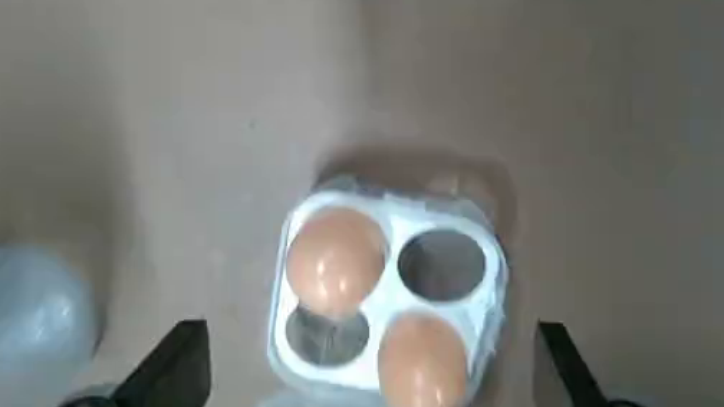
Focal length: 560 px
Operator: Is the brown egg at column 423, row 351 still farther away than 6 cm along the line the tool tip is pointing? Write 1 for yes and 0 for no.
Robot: 1
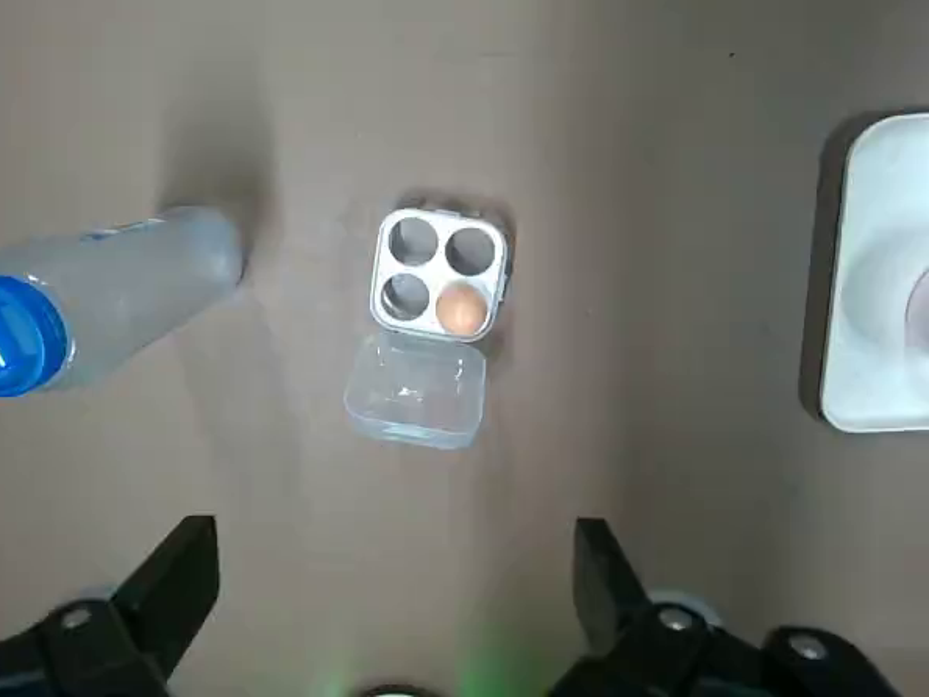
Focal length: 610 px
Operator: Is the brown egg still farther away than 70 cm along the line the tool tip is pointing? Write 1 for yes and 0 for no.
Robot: 0
